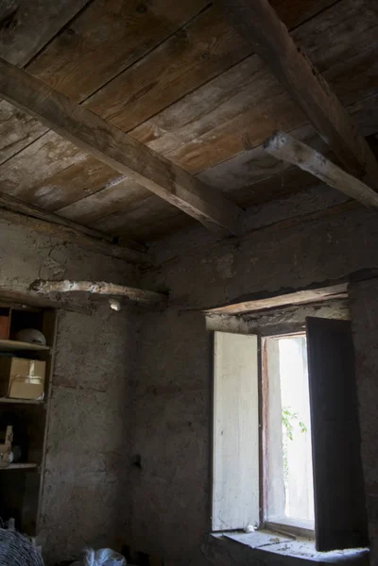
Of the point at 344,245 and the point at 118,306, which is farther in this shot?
the point at 118,306

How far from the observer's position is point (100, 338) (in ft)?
10.8

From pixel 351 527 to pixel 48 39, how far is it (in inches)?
98.7

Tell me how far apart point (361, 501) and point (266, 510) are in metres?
0.77

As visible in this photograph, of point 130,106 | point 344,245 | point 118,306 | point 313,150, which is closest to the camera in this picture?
point 313,150

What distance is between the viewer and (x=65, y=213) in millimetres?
3102

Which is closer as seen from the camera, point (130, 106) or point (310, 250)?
point (130, 106)

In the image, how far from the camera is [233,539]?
8.64ft

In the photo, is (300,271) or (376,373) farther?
(300,271)

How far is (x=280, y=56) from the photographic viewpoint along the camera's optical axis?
1.61 meters

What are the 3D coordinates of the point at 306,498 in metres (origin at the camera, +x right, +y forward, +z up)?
(1.26, 5.09, -2.32)

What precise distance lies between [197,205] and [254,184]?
0.35 m

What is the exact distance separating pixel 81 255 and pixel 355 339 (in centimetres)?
190

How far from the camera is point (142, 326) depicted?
11.5ft

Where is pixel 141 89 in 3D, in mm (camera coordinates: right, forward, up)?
(-198, 1968, 805)

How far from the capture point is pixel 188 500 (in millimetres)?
2877

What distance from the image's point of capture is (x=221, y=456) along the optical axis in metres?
2.86

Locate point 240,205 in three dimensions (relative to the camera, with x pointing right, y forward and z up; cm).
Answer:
(32, 296, 49)

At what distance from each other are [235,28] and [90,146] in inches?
33.1

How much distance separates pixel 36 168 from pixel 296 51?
4.95ft

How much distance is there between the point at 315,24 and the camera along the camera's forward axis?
1641 mm

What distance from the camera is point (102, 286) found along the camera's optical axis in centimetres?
295

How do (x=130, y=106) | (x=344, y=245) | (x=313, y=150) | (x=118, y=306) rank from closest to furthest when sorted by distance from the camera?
(x=313, y=150)
(x=130, y=106)
(x=344, y=245)
(x=118, y=306)
